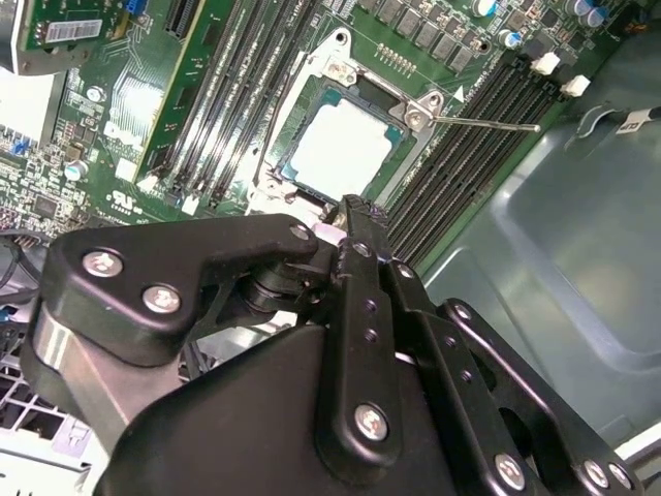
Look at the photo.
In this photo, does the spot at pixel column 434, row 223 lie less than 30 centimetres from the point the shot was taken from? Yes
